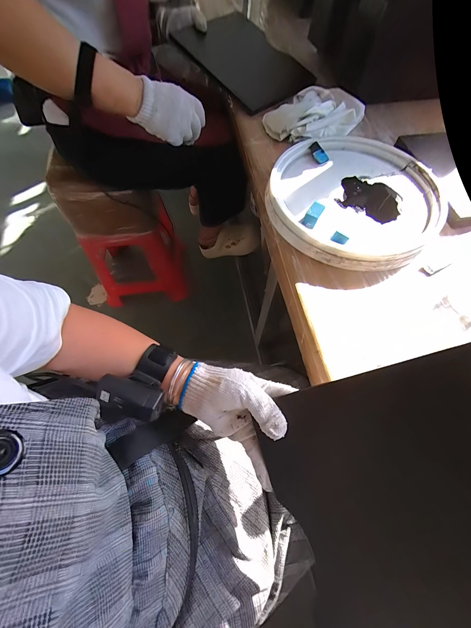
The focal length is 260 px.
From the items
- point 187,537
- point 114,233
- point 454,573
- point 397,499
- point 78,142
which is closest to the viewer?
point 187,537

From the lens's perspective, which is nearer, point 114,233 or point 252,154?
point 252,154

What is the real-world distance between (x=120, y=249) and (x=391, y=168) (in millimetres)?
1146

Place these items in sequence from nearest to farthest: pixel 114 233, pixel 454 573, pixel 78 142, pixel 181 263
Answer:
pixel 454 573 → pixel 78 142 → pixel 114 233 → pixel 181 263

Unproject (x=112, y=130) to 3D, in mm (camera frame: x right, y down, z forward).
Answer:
(-264, -396, 564)

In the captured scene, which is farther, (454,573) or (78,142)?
(78,142)

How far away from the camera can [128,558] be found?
0.214 meters

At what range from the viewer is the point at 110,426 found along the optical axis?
0.299m

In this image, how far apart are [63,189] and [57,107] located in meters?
0.207

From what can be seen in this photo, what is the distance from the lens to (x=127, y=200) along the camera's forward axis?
74.7 centimetres

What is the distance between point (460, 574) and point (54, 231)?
181.1 cm

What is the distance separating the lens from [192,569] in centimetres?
27.2

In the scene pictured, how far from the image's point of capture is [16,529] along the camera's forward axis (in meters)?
0.131

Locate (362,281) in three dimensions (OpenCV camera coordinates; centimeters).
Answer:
(20.5, -5.2, 42.3)

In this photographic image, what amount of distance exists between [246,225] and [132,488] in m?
0.876

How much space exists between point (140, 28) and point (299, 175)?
390 mm

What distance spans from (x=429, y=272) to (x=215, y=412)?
392 millimetres

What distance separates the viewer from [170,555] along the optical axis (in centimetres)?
26.5

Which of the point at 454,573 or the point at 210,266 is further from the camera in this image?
the point at 210,266

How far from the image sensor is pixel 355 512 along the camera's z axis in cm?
50.3

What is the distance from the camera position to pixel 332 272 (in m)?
0.421

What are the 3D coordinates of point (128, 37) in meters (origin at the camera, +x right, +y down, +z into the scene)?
(-0.195, -0.502, 0.476)

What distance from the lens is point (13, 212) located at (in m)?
1.497
